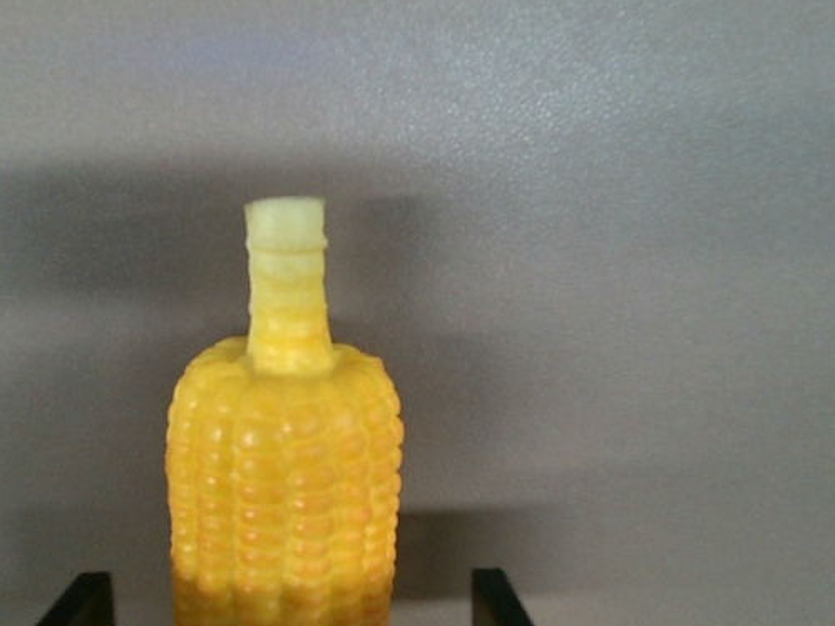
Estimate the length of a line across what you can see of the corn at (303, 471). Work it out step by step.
Actual size ≈ 4.8 cm
Opposite edges: (166, 471), (400, 471)
Size in the image = 400 - 166 = 234 px
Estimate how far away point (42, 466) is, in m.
0.164
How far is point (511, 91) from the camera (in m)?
0.140
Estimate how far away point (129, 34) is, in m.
0.138
